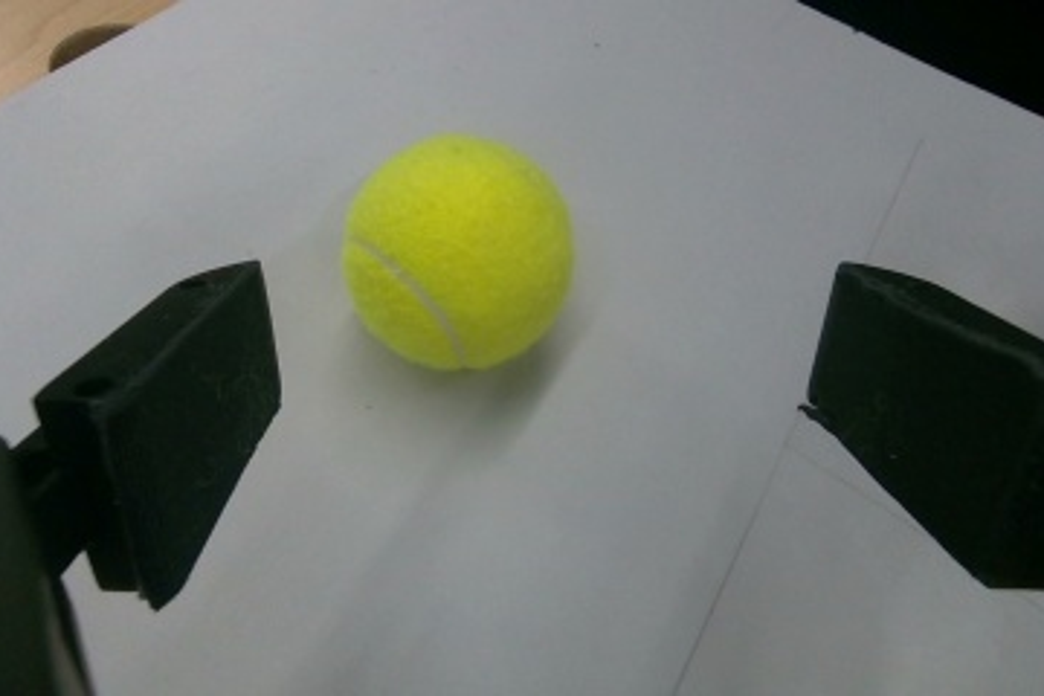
Measured across, the ball comes to 6 cm.
In this image, the depth of the ball is roughly 15 cm.
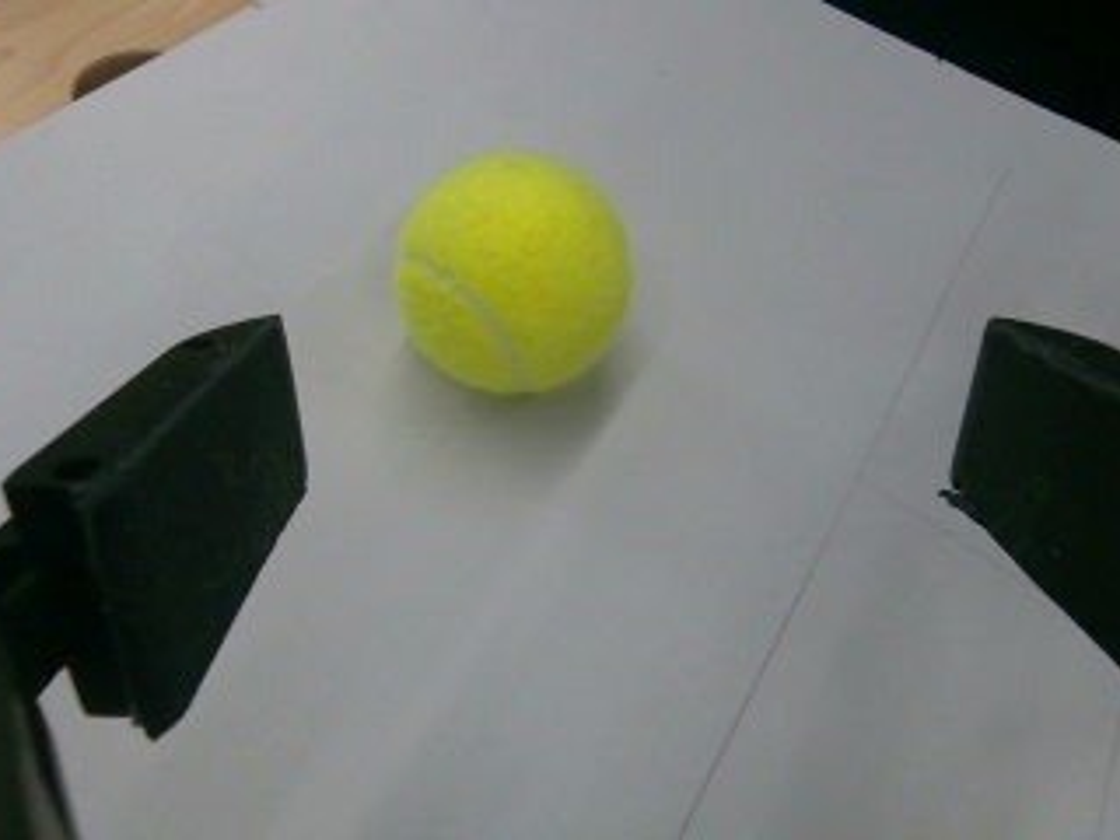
In this image, the depth of the ball is roughly 19 cm.
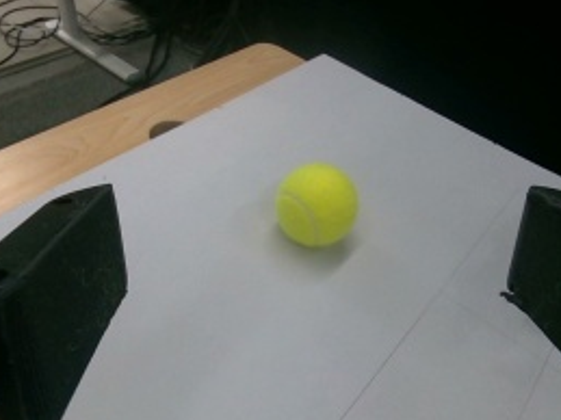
In this image, the depth of the ball is roughly 35 cm.
